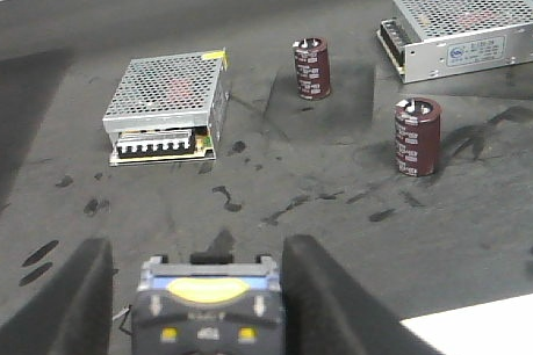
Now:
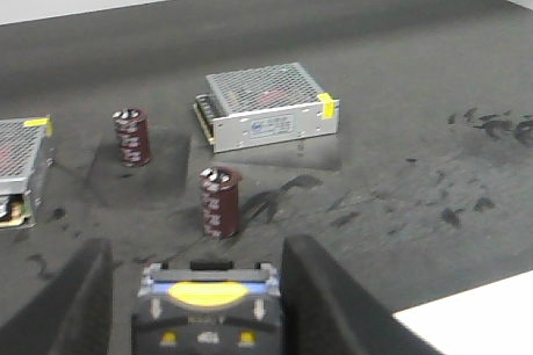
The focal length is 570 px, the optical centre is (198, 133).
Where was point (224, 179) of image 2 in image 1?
[425, 110]
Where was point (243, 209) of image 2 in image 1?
[443, 145]
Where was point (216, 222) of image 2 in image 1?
[413, 158]
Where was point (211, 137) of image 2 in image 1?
[401, 66]
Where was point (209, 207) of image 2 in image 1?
[406, 141]
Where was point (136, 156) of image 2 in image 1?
[316, 88]
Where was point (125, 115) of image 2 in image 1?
[305, 45]
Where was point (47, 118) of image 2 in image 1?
[223, 51]
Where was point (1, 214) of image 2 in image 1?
[186, 145]
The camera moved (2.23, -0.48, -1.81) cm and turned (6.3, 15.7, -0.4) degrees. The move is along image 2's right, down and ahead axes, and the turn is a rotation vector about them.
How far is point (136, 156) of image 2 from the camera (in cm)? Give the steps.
Match in image 1: (316, 88)
Lens distortion: small
With the camera's turn undone = (316, 88) rotated by (-6.3, -15.7, 0.4) degrees = (158, 152)
Shift in x = 158 − 136 = 22 px
Pixels from centre = 158 − 198 = -40 px
Depth = (focal length × move right − pixels from centre × move ahead) ÷ shift = (570 × 2.23 − (-40) × (-1.81)) ÷ 22 = (1271.1 − 72.4) ÷ 22 = 1198.7 ÷ 22 = 54.5 cm
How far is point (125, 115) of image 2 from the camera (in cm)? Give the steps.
Match in image 1: (305, 45)
Lens distortion: small
With the camera's turn undone = (305, 45) rotated by (-6.3, -15.7, 0.4) degrees = (147, 110)
Shift in x = 147 − 125 = 22 px
Pixels from centre = 147 − 198 = -51 px
Depth = (focal length × move right − pixels from centre × move ahead) ÷ shift = (570 × 2.23 − (-51) × (-1.81)) ÷ 22 = (1271.1 − 92.31) ÷ 22 = 1178.79 ÷ 22 = 53.6 cm
